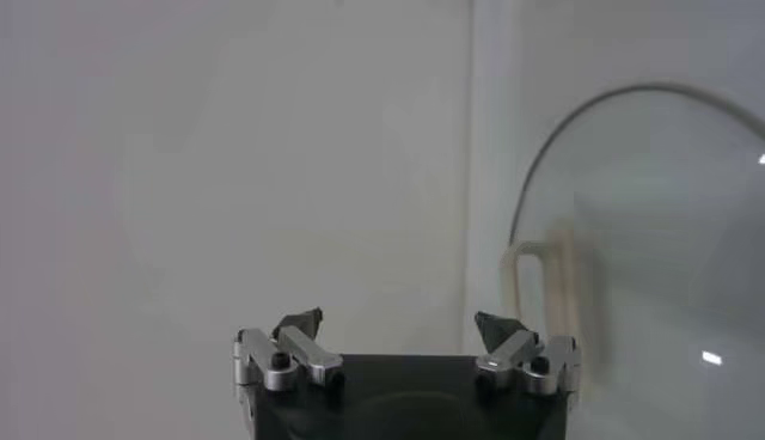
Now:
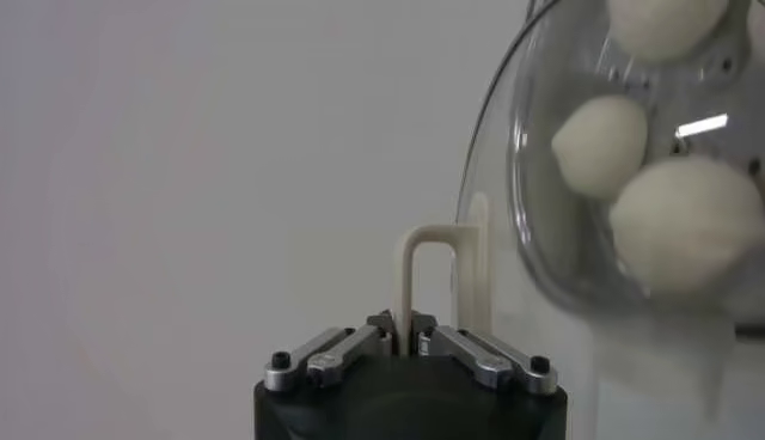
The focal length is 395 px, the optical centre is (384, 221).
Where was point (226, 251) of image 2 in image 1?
[76, 73]
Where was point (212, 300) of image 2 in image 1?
[67, 125]
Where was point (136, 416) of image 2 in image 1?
[3, 245]
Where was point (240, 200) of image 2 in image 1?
[83, 17]
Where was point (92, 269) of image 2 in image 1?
out of view
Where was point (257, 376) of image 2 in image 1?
[125, 196]
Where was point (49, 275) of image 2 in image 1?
out of view
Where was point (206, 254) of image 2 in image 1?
[53, 77]
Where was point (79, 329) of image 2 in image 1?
out of view
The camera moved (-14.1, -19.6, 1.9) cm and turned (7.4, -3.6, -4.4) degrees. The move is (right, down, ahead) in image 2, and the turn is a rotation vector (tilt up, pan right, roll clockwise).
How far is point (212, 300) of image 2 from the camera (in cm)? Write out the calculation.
Same point in image 1: (67, 125)
Lens distortion: small
With the camera's turn undone = (67, 125) rotated by (-7.4, 3.6, 4.4) degrees = (119, 159)
Parallax in y = 159 - 300 = -141 px
Pixels from centre = 159 - 221 = -62 px
Depth = (focal length × move down - pixels from centre × move ahead) / parallax = (395 × (-19.6) - (-62) × 1.9) / (-141) = (-7742 - (-117.8)) / (-141) = -7624.2 / (-141) = 54.1 cm
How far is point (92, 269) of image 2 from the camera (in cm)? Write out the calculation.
Same point in image 1: out of view, so can't triangulate
Estimated depth ≈ 53.0 cm
